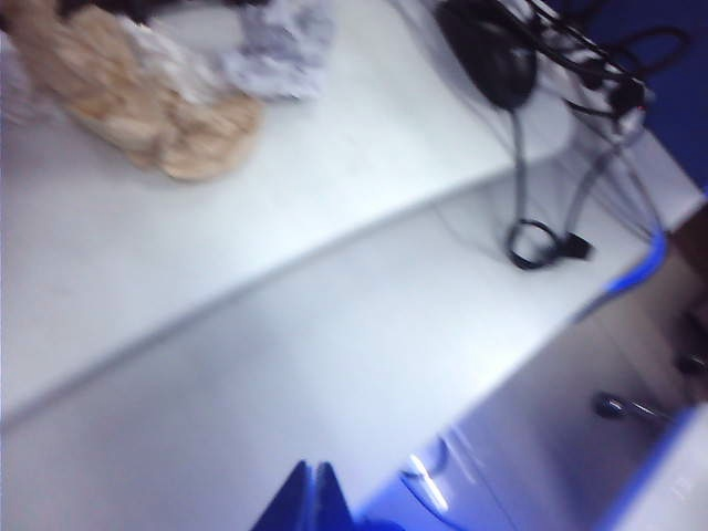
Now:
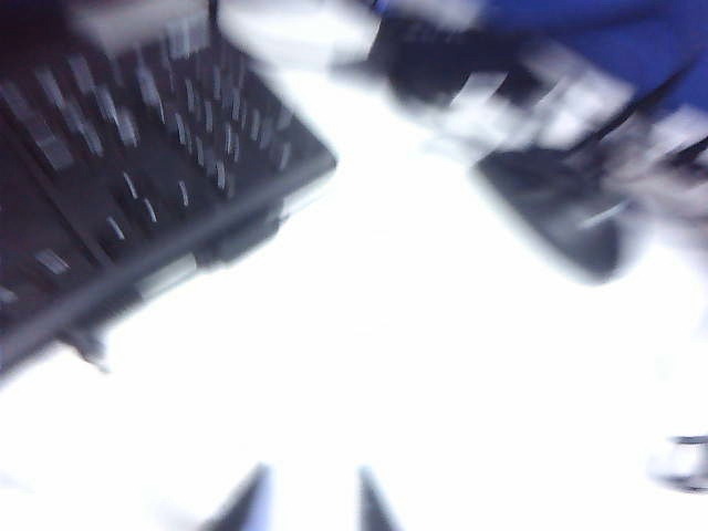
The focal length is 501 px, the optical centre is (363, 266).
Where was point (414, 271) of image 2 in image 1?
[382, 66]
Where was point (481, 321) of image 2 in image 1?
[421, 109]
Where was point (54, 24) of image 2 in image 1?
out of view
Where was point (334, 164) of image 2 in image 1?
out of view
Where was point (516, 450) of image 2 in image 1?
[425, 179]
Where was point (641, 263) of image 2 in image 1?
[532, 113]
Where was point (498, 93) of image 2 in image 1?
out of view
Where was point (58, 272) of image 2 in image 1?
out of view
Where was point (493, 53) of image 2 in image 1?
out of view
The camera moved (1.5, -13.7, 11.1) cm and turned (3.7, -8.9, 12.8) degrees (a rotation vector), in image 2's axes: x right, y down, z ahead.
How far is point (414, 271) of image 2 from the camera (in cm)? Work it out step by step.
Same point in image 1: (382, 66)
Lens distortion: small
Without the rotation = (382, 66) rotated by (-3.7, 8.9, -12.8) degrees = (418, 93)
Disparity in y = 93 - 271 = -178 px
Pixels from centre = 93 - 266 = -173 px
Depth = (focal length * move down - pixels from centre * move ahead) / disparity = (501 * (-13.7) - (-173) * 11.1) / (-178) = (-6863.7 - (-1920.3)) / (-178) = -4943.4 / (-178) = 27.8 cm
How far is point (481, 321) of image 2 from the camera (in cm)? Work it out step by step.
Same point in image 1: (421, 109)
Lens distortion: small
Without the rotation = (421, 109) rotated by (-3.7, 8.9, -12.8) degrees = (466, 123)
Disparity in y = 123 - 321 = -198 px
Pixels from centre = 123 - 266 = -143 px
Depth = (focal length * move down - pixels from centre * move ahead) / disparity = (501 * (-13.7) - (-143) * 11.1) / (-198) = (-6863.7 - (-1587.3)) / (-198) = -5276.4 / (-198) = 26.6 cm
